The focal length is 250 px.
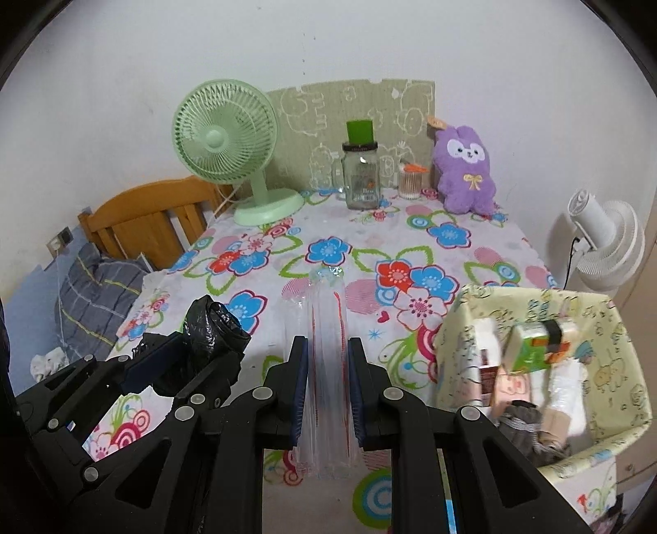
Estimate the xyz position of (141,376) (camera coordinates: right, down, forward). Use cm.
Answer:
(-9.9, 5.1, 10.2)

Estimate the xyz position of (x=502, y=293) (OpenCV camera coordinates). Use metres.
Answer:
(0.142, 0.009, 0.169)

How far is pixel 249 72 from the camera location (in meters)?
0.447

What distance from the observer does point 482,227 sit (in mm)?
423

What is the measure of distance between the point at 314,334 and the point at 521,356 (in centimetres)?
18.8

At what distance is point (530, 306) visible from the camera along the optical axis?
16.6cm

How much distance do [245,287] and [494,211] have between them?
20.90 inches

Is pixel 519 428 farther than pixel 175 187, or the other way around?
pixel 175 187

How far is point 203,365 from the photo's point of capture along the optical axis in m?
0.129

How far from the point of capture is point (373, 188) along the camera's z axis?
1.575 feet

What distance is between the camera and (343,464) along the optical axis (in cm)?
9.9

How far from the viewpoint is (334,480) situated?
166 millimetres

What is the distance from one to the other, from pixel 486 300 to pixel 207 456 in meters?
0.207

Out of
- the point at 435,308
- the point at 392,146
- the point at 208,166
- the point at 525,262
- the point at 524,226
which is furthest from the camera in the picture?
the point at 524,226

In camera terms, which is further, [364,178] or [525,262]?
[364,178]

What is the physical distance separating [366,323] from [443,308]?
0.101m

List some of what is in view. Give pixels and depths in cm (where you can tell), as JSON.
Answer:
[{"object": "glass jar", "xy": [361, 181]}, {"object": "green desk fan", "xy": [230, 144], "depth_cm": 37.5}, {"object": "yellow fabric storage box", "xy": [600, 329]}, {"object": "white fan", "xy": [604, 242]}, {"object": "folded clear plastic bag", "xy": [327, 312]}, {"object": "purple plush toy", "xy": [466, 173], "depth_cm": 43.0}]

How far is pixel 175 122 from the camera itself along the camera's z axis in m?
0.348
